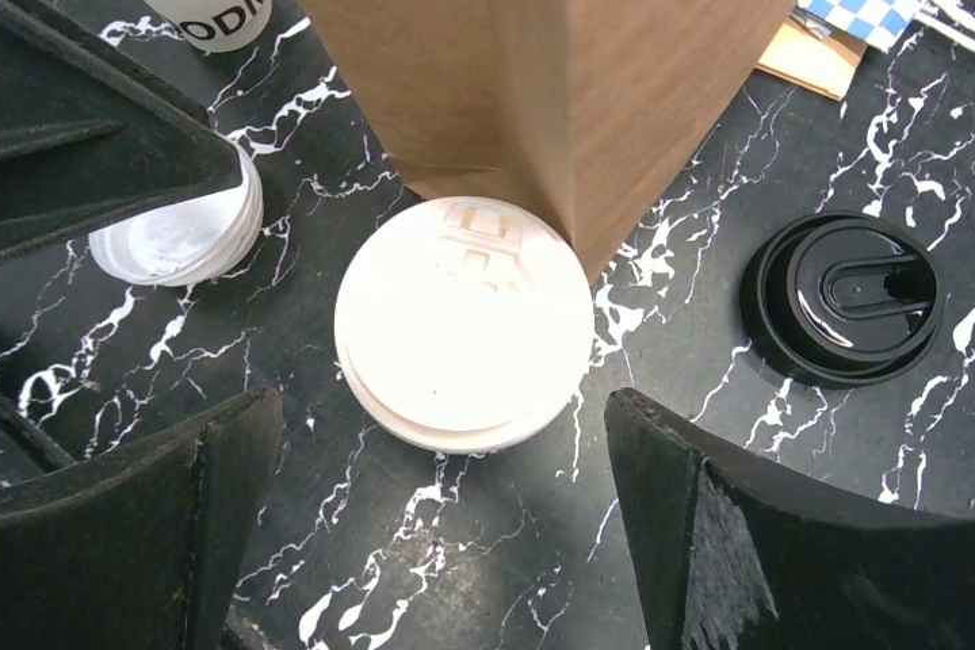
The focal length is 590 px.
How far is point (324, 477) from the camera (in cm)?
30.8
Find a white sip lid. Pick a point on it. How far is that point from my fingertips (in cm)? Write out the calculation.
Where the fingertips would meet: at (438, 400), depth: about 14.9 cm
White sip lid: at (462, 318), depth: about 19.3 cm
Ahead = object depth - fingertip depth = 19.3 - 14.9 = 4.4 cm
Right of the fingertips: about 0.6 cm
Down from the fingertips: about -2.2 cm
Total distance = sqrt(ahead^2 + right^2 + down^2) = sqrt(4.4^2 + 0.6^2 + (-2.2)^2) = 5.0 cm
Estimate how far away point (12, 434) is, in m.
0.326
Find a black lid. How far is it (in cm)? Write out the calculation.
Position in the image: (841, 287)
Edges: (842, 213), (842, 386)
Size in pixels = 386 - 213 = 173 px
True size: about 8.4 cm
Distance = focal length * true size / size in pixels = 590 * 8.4 / 173 = 28.6 cm
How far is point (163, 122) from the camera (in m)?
0.156
